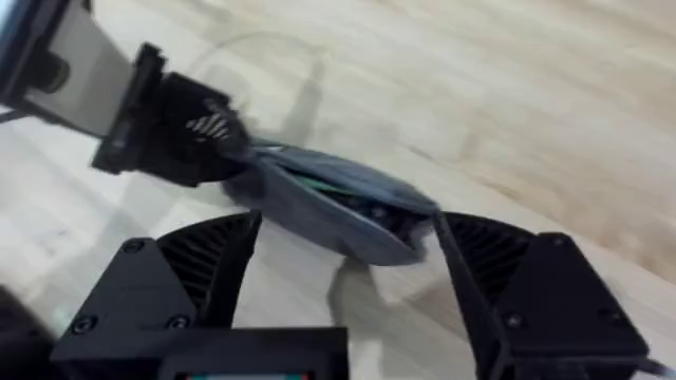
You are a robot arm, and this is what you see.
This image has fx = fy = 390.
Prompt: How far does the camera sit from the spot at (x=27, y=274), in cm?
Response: Close to 46.7 centimeters.

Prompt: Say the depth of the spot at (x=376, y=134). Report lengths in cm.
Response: The depth is 41.8 centimeters.

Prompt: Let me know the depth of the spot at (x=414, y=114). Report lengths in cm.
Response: Approximately 41.5 centimeters.

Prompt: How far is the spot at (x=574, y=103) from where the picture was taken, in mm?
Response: Close to 383 millimeters.

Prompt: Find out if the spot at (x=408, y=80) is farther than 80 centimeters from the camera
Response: No.

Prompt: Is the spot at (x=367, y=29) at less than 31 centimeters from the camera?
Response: No.

